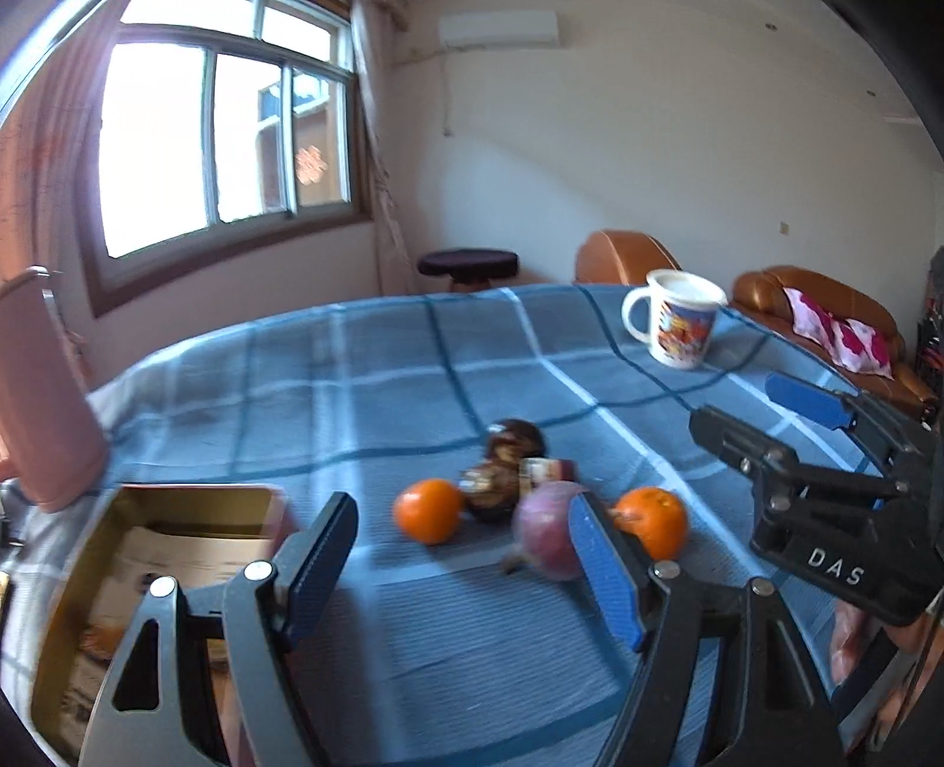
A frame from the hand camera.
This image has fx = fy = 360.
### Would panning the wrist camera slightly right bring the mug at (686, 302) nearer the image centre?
Yes

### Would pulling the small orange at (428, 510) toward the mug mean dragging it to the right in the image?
Yes

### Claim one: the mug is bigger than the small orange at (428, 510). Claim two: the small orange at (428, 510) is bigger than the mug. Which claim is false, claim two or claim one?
Claim two

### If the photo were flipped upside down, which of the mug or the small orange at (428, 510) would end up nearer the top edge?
The small orange

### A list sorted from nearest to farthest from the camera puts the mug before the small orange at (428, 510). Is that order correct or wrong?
Wrong

